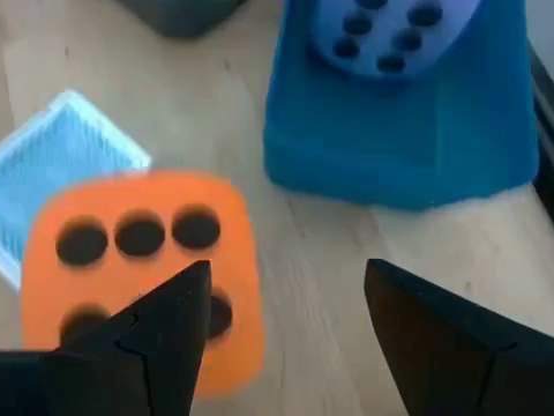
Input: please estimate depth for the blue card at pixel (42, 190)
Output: 18.1 cm
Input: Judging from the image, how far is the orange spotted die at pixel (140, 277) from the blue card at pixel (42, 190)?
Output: 10.3 cm
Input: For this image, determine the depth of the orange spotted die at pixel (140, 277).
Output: 11.9 cm
